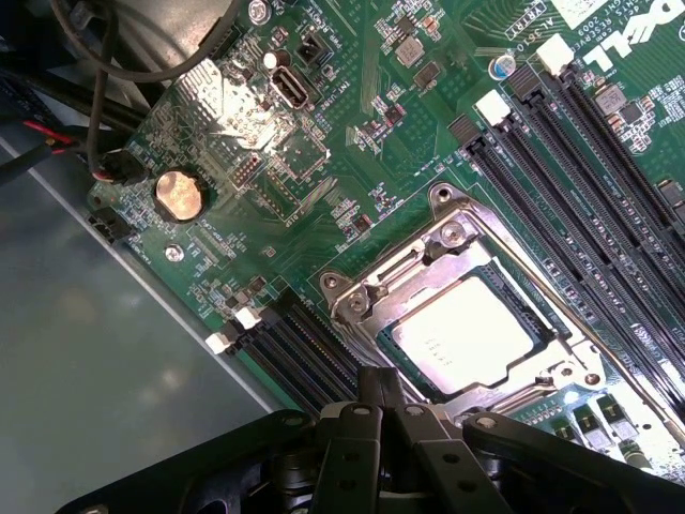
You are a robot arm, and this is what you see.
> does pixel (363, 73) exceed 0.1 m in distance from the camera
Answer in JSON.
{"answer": true}
